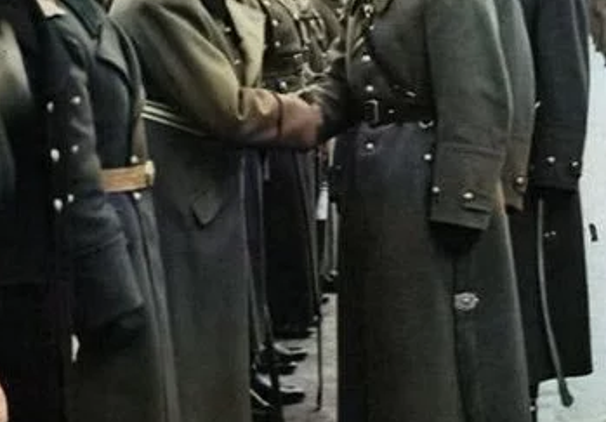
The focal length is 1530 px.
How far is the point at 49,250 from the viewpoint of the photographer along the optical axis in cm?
332

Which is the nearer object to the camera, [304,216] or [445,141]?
[445,141]

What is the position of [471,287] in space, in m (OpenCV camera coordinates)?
(0.51, 0.23, 4.62)

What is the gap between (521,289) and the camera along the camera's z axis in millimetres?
5800

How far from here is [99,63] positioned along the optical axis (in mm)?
3898

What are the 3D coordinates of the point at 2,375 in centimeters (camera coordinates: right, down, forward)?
(-65, 35, 330)

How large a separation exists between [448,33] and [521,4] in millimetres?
1330

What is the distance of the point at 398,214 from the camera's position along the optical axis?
460 centimetres

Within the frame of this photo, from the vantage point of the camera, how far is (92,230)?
11.4ft

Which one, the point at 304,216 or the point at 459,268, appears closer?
the point at 459,268

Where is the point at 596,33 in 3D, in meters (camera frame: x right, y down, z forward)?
(6.54, -3.94, 33.97)

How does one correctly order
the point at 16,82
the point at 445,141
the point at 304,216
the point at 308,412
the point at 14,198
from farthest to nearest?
the point at 304,216 > the point at 308,412 > the point at 445,141 > the point at 14,198 > the point at 16,82

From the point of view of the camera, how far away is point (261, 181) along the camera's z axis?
260 inches

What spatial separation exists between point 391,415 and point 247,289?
0.75m

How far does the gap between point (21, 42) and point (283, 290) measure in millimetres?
4421

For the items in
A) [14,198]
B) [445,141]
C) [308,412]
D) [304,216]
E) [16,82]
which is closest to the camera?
[16,82]

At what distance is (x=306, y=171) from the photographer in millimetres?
7940

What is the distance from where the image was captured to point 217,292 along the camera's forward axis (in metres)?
4.89

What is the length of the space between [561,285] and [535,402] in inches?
18.3

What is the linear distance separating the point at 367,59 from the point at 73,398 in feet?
4.58

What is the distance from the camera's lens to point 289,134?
15.7 ft

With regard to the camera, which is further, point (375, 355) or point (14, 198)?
point (375, 355)

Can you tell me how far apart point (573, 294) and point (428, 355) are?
1.44 metres
